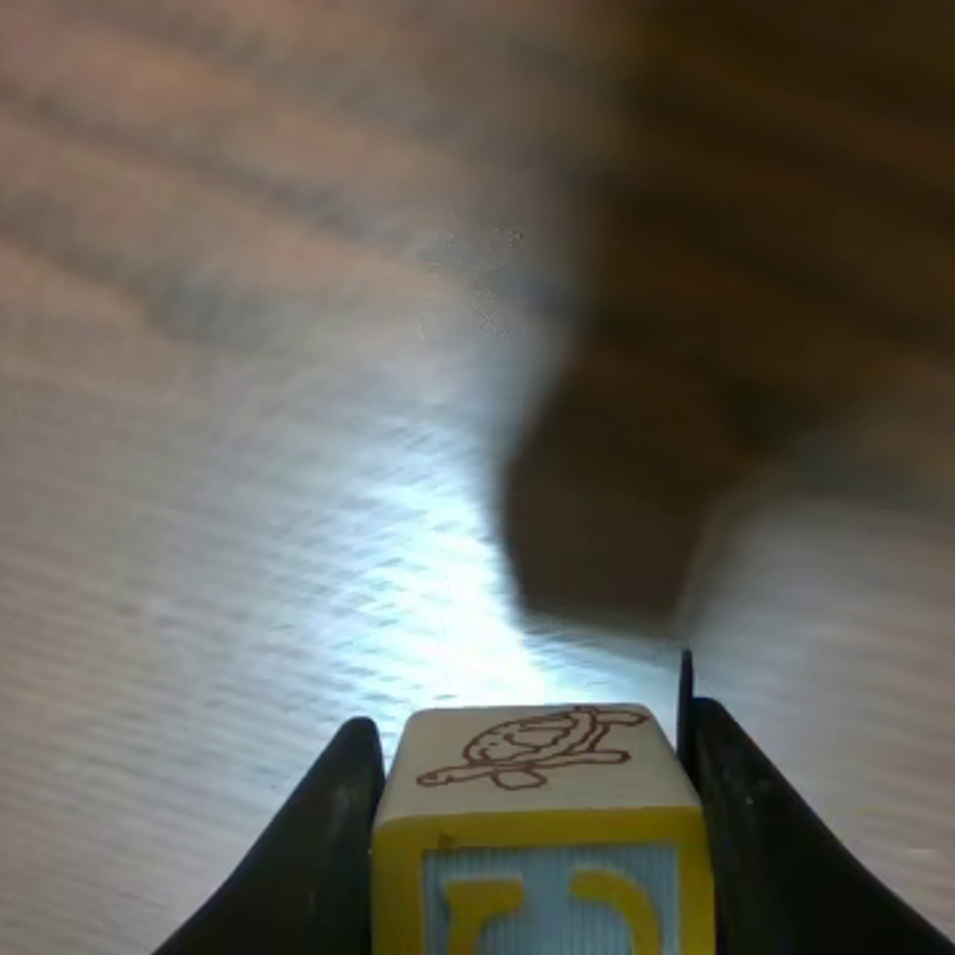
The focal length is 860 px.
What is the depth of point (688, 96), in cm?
10.0
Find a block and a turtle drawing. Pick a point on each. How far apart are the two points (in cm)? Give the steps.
Block: pixel (537, 852), depth ≈ 7.2 cm
Turtle drawing: pixel (550, 741), depth ≈ 8.8 cm
Difference in the image plane ≈ 0.5 cm
Depth difference = 8.8 − 7.2 = 1.6 cm
Total distance = √(difference in the image plane² + depth difference²) = √(0.5² + 1.6²) = 1.7 cm
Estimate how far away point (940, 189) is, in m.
0.099
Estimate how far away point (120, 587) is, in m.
0.137
